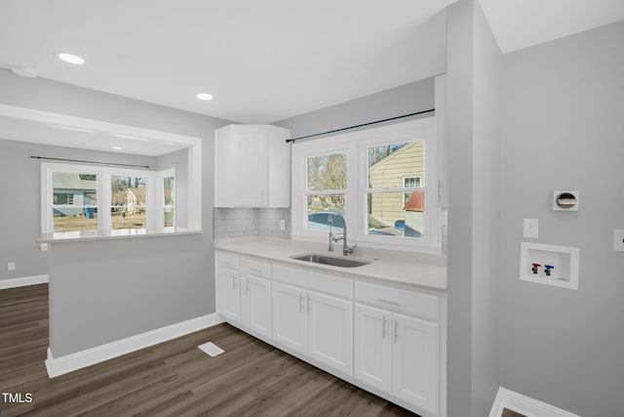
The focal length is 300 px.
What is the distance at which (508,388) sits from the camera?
7.13 feet

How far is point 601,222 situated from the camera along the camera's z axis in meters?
1.84

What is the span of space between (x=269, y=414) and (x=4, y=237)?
5523mm

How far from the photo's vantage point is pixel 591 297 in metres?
1.88

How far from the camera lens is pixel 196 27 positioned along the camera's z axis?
1865mm

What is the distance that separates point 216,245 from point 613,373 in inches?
141

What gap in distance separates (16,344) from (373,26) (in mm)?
4355

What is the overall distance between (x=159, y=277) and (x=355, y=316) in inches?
86.7

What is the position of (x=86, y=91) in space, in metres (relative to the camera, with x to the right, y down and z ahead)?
(-2.05, -1.06, 2.76)

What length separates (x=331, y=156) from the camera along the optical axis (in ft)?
11.3

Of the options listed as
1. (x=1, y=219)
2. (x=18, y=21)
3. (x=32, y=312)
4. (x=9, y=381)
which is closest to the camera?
(x=18, y=21)

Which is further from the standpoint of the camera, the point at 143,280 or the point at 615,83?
the point at 143,280

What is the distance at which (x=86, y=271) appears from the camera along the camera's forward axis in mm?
2801

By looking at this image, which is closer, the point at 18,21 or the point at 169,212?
the point at 18,21

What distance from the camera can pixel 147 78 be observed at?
2.57 m

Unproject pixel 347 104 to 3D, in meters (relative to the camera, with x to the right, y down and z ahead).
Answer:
(0.37, -1.09, 3.19)

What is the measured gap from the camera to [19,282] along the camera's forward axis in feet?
16.5

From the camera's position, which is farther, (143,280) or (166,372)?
(143,280)

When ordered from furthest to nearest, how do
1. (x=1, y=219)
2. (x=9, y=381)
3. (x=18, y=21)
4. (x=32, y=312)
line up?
(x=1, y=219) > (x=32, y=312) > (x=9, y=381) > (x=18, y=21)

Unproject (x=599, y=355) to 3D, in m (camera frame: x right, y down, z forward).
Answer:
(1.75, 0.90, 1.85)

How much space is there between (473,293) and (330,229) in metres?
1.96

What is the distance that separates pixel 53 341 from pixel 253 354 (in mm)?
1708

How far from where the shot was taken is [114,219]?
6.27 meters
